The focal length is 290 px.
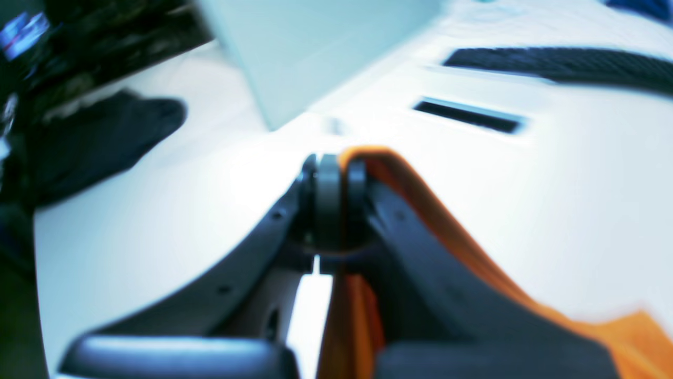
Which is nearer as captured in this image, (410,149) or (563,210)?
(563,210)

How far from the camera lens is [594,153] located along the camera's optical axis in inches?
14.53

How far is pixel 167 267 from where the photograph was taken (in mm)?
397

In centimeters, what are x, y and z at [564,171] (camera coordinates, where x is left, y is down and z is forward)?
(-28.6, -2.3, 36.1)

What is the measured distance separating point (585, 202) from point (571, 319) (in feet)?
0.478

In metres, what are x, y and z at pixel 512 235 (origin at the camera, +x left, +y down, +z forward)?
(-0.196, 0.050, 0.320)

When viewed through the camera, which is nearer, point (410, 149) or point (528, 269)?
point (528, 269)

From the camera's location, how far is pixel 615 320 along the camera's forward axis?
0.797 feet

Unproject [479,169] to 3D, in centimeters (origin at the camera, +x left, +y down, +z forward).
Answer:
(-19.6, -2.8, 39.7)

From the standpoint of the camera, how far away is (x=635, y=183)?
1.069 ft

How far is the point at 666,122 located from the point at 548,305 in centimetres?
33.6

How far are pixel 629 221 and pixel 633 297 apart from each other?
8.9cm

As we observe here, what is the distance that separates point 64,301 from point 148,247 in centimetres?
12.1

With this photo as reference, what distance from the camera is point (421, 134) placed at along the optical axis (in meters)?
0.480

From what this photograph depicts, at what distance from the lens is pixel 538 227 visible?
0.319 metres

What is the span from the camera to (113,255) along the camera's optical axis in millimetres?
437

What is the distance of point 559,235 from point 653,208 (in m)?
0.104

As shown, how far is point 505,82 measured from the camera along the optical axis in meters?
0.530

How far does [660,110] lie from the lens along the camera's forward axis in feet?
1.300

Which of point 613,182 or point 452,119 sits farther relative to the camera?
point 452,119

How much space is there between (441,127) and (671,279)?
0.318 metres
